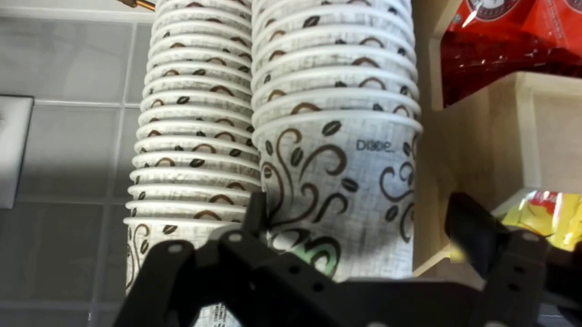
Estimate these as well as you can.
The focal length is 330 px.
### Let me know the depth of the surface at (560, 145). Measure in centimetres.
About 14 centimetres.

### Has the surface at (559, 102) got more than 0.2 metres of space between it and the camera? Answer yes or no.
No.

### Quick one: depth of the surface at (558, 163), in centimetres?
About 14 centimetres.

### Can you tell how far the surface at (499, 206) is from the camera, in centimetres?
About 14 centimetres.

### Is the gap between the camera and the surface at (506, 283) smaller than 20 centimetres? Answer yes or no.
Yes.

